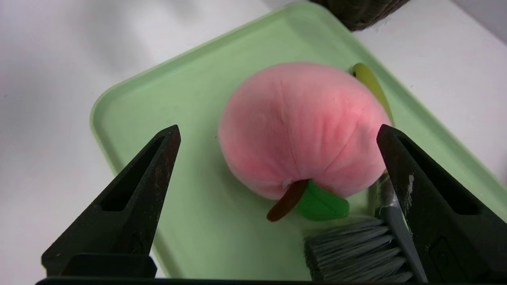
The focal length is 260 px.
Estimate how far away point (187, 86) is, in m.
0.252
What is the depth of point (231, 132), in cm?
17.2
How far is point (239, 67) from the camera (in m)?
0.264
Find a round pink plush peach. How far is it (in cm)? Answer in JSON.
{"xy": [303, 119], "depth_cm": 15.2}
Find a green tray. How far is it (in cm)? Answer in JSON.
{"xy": [219, 242], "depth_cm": 20.1}
